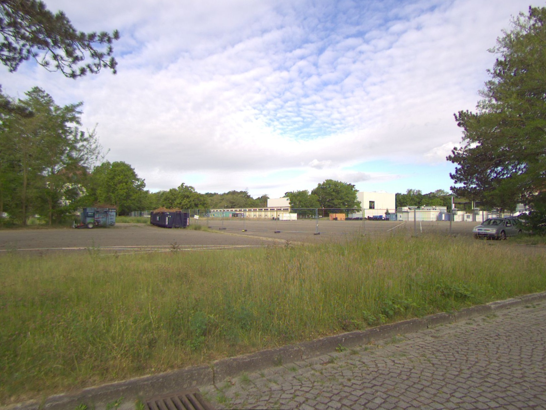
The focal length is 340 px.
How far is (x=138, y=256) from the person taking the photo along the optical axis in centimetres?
817

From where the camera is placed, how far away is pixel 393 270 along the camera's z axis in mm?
5944

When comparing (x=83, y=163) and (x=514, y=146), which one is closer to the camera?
(x=514, y=146)

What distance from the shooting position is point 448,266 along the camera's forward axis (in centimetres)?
685

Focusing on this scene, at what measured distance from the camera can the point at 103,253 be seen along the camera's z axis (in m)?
8.85

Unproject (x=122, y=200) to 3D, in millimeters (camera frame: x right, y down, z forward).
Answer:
(-33183, -855, 72281)

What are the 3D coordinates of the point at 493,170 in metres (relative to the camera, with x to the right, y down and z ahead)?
(19.98, -3.00, 31.59)

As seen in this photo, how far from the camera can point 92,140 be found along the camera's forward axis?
28570 millimetres

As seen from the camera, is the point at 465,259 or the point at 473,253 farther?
the point at 465,259

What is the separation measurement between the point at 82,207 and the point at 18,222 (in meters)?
6.54

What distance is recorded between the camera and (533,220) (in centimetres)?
2220

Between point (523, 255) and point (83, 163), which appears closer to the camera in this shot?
point (523, 255)

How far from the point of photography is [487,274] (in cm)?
728

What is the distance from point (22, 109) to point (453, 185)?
29192mm

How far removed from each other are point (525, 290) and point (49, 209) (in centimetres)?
2961

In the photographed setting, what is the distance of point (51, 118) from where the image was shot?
25.1 meters

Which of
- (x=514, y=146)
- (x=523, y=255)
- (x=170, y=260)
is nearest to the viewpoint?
(x=170, y=260)

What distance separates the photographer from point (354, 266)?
22.1 feet

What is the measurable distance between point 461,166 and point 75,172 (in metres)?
30.5

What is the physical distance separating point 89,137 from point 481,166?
106 ft

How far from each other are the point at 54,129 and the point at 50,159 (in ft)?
8.36

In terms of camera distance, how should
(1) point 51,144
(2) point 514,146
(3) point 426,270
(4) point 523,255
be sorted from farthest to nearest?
(1) point 51,144, (2) point 514,146, (4) point 523,255, (3) point 426,270

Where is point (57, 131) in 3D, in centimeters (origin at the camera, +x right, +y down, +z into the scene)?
(-1760, -574, 2658)
